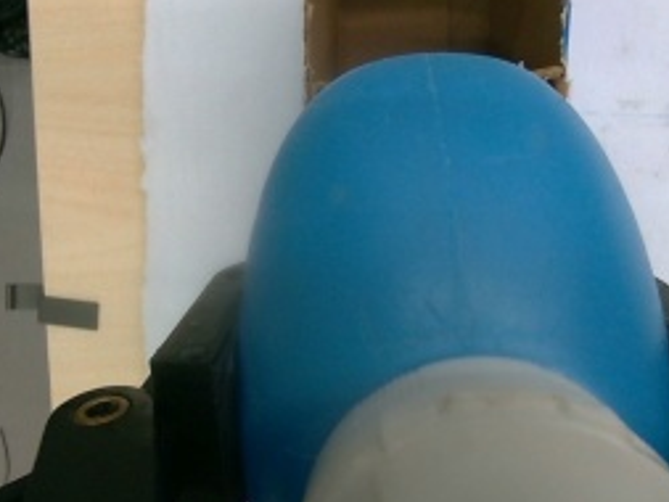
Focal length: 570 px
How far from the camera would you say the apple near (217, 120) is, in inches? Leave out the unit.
Not in view
